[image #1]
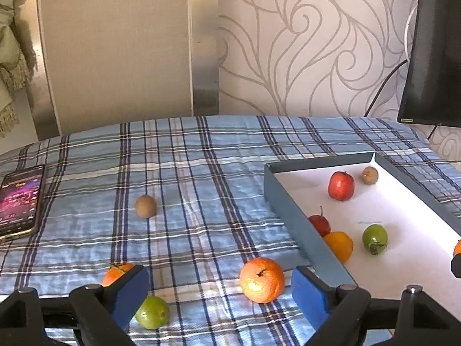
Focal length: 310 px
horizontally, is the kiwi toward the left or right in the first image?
left
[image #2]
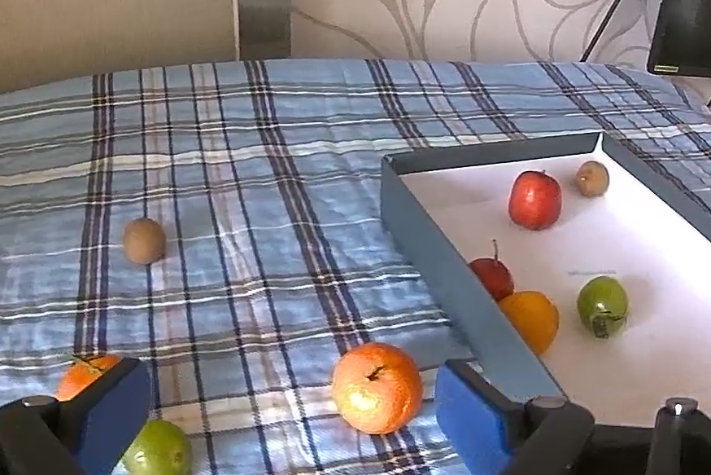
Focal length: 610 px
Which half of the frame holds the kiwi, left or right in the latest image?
left
